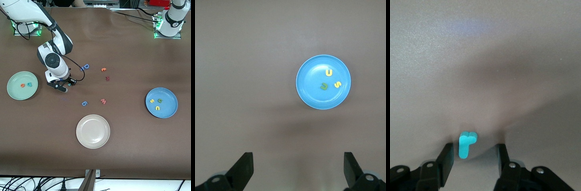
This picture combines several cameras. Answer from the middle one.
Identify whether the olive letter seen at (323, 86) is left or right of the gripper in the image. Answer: right
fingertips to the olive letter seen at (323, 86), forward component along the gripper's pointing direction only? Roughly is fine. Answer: 42 cm
